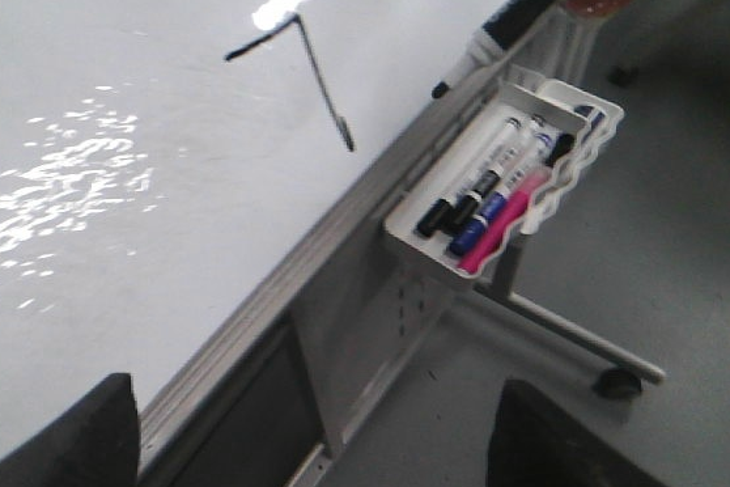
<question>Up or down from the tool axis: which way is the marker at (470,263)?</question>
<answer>It's down in the gripper's frame.</answer>
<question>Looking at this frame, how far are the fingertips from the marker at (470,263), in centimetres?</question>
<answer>Around 38.5 cm to the marker at (470,263).</answer>
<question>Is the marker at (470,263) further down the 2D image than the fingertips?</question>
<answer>No.</answer>
